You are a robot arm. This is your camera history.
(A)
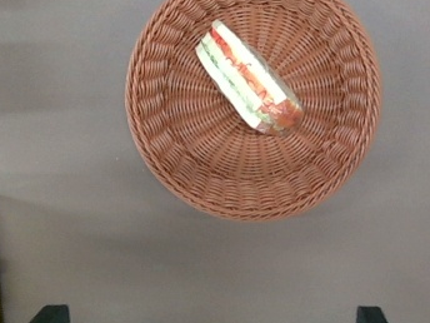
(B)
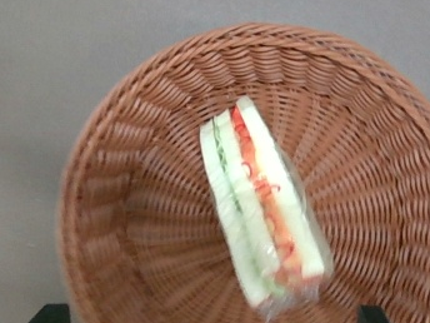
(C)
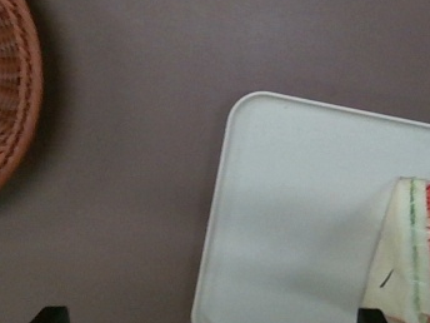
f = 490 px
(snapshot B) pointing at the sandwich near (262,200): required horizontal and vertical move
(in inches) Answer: Aiming the tool tip at the sandwich near (262,200) without moving forward requires 0.7 in to the right and 0.2 in up.
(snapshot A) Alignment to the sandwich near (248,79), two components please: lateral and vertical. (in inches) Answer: In the wrist camera view, aligning the jaws with the sandwich near (248,79) takes a move of 0.3 in to the right and 3.0 in up.
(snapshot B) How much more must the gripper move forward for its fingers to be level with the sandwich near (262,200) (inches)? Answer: The fingertips would come level with the sandwich near (262,200) after a forward move of 5.2 in.
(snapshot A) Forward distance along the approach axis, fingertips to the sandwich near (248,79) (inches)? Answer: The approach-axis offset between the TCP and the sandwich near (248,79) is 14.1 in.
